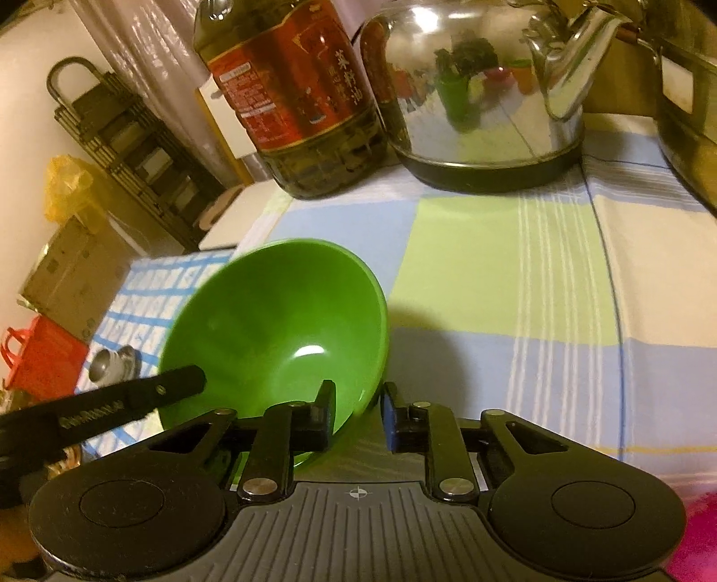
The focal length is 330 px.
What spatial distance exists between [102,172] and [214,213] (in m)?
0.73

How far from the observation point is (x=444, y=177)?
0.30 m

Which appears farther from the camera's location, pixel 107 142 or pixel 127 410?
pixel 107 142

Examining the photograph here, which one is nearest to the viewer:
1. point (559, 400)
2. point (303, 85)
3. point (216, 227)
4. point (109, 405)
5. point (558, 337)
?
point (109, 405)

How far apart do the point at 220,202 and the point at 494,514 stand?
6.860ft

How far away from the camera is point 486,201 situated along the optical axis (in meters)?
0.29

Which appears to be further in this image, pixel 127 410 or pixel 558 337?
pixel 558 337

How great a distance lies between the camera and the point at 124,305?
3.609 feet

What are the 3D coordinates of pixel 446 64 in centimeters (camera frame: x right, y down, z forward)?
(7.4, -20.4, 21.6)

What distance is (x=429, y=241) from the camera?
289mm

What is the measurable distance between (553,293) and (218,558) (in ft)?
0.81

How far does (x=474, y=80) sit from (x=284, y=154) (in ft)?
0.72

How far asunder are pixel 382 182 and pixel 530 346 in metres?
0.25

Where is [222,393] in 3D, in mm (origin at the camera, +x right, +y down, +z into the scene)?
(-85, 53, 193)

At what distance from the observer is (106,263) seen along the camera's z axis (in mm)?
1157

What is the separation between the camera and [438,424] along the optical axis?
3.30 inches

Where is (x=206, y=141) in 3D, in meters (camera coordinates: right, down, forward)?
(-0.885, -0.988, 1.640)

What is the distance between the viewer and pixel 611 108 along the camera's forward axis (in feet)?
0.96

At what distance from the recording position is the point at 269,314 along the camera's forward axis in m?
0.21

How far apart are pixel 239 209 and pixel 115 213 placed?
0.84m

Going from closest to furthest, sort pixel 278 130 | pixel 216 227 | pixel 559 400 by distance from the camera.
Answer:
1. pixel 559 400
2. pixel 278 130
3. pixel 216 227

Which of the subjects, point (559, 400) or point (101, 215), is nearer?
point (559, 400)

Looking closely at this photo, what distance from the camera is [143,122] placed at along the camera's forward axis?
1.50m
